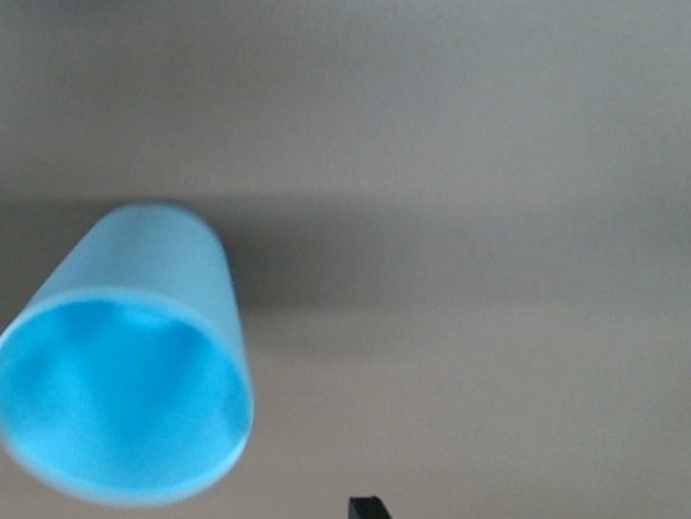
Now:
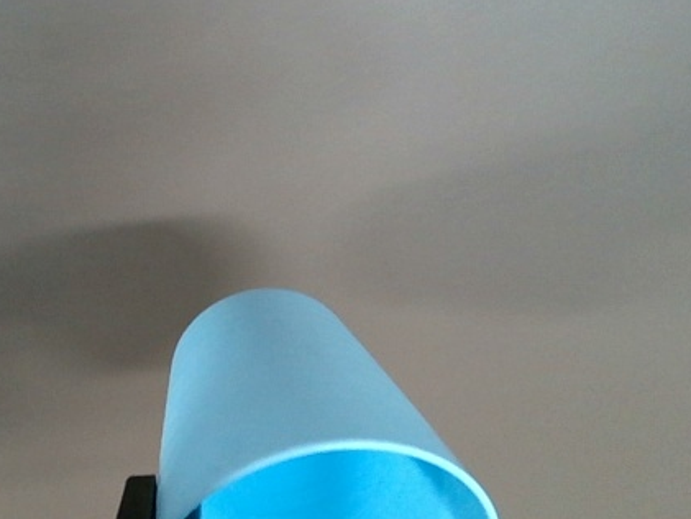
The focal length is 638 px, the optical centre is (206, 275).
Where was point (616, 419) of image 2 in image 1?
out of view
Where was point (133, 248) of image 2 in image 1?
out of view
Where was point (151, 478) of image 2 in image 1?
on the gripper
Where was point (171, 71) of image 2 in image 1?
out of view
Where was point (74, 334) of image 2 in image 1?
out of view
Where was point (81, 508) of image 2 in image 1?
out of view
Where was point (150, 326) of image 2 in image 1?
out of view
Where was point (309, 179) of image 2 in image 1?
out of view
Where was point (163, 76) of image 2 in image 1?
out of view
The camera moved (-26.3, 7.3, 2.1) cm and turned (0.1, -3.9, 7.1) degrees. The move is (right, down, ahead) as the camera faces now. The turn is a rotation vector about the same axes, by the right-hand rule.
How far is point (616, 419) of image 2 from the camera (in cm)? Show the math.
Match in image 1: out of view, so can't triangulate
Depth by eye ≈ 32.4 cm
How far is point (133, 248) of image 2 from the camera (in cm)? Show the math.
Match in image 1: out of view, so can't triangulate
Depth by eye ≈ 28.5 cm
